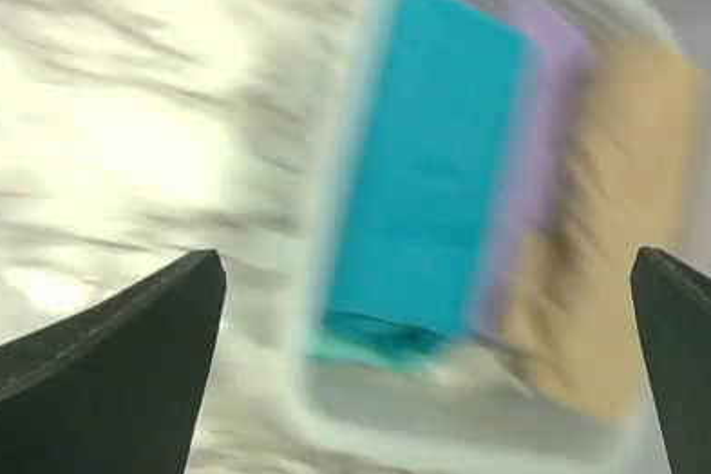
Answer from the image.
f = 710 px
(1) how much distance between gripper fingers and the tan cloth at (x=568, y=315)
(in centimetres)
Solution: I estimate 32 cm.
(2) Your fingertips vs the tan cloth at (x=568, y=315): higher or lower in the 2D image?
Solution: In the 2D image, the fingertips appear higher than the tan cloth at (x=568, y=315).
